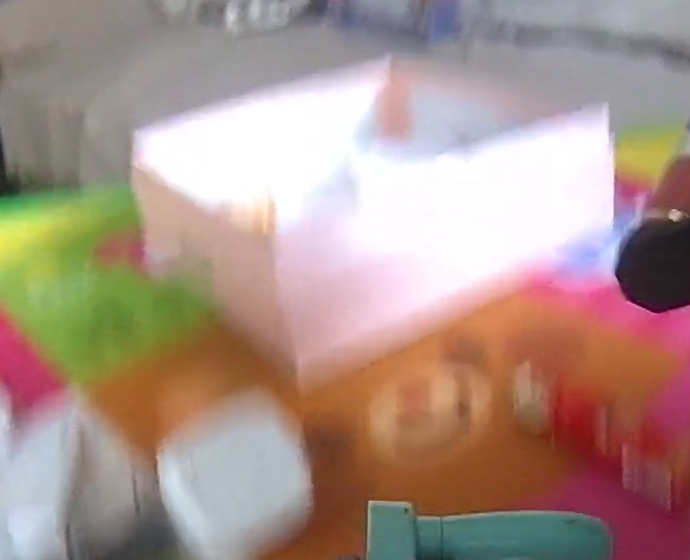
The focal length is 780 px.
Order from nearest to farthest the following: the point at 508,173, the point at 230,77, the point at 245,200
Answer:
1. the point at 508,173
2. the point at 245,200
3. the point at 230,77

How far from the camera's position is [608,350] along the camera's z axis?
323 mm

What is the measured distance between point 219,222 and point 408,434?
131 mm

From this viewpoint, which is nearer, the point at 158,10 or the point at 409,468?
the point at 409,468

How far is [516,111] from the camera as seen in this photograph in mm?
449

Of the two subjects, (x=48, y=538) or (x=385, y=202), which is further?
(x=385, y=202)

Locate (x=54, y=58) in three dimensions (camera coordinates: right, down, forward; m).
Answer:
(-0.749, -0.589, 1.871)

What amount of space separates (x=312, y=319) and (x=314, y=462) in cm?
6.6

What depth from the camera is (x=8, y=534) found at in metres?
0.27

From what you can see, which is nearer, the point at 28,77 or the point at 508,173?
the point at 508,173

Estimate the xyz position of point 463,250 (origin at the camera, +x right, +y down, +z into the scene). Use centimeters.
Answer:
(5.5, -1.4, 36.2)

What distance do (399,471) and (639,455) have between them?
0.09m

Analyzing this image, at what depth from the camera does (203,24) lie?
1.77 metres

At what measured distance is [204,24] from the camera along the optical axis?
5.804 ft

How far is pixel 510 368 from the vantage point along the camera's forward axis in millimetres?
322

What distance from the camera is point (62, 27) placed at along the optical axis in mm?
1988

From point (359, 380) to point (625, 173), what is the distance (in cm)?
30.3

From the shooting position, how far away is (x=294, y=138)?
20.26 inches

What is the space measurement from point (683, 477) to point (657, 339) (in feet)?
0.29

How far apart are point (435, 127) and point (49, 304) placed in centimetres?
27.6

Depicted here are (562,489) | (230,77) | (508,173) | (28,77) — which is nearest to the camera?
(562,489)

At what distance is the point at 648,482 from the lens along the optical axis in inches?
9.85

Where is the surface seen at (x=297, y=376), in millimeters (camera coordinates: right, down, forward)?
(-21, 42, 337)
